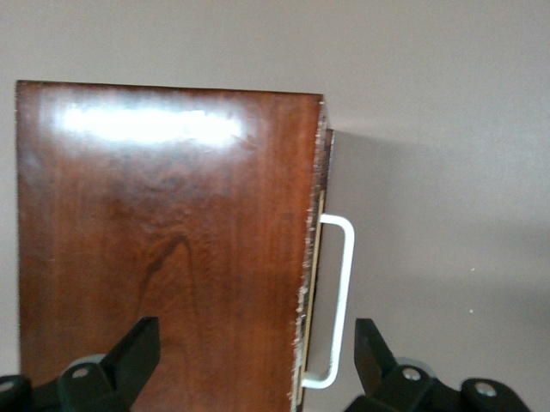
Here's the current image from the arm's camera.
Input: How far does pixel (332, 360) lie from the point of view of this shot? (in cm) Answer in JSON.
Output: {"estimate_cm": 30.8}
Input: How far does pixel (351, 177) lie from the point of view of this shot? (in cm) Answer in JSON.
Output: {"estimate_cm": 43.9}
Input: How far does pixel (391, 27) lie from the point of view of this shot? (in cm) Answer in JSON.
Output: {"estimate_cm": 40.9}
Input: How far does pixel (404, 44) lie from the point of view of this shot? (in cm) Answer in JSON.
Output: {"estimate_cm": 40.8}
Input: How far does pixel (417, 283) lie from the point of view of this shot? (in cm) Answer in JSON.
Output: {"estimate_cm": 43.8}
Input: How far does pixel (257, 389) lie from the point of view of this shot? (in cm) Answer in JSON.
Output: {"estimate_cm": 26.6}
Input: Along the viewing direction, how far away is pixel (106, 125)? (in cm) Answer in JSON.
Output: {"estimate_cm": 26.5}
